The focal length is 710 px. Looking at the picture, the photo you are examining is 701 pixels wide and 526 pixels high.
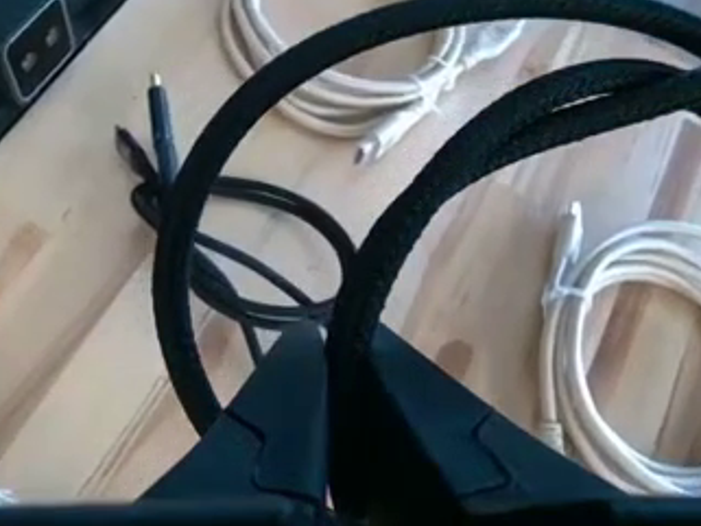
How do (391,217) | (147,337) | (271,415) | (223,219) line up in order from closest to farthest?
1. (271,415)
2. (391,217)
3. (147,337)
4. (223,219)

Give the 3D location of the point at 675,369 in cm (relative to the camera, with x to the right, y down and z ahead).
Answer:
(17.0, 5.6, 39.4)

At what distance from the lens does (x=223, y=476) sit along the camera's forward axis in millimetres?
61

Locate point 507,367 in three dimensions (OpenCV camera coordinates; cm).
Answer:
(7.8, 5.2, 37.0)

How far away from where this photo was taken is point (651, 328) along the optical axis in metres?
0.399

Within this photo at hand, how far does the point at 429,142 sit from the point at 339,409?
32.5 centimetres

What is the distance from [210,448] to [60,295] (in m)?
0.284

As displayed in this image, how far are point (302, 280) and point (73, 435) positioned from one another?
0.130 m

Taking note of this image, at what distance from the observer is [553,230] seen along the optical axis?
40.3 centimetres

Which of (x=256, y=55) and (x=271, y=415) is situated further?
(x=256, y=55)

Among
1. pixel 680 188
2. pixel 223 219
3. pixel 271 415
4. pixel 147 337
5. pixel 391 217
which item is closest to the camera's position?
pixel 271 415

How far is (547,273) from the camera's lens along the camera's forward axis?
39.4 centimetres

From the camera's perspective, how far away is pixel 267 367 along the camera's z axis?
8.7cm

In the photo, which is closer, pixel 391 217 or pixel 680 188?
pixel 391 217

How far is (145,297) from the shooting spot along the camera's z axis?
0.333 meters

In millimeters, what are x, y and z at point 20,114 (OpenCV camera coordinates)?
(-171, -77, 348)

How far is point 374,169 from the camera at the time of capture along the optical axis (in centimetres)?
38.8

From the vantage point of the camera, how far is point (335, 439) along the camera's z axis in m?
0.093

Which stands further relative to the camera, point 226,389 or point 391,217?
point 226,389

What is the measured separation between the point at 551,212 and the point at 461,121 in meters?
0.072

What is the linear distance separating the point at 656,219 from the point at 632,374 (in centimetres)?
9.5

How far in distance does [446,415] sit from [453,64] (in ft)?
1.155

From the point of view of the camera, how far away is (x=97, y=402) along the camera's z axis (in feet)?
1.027
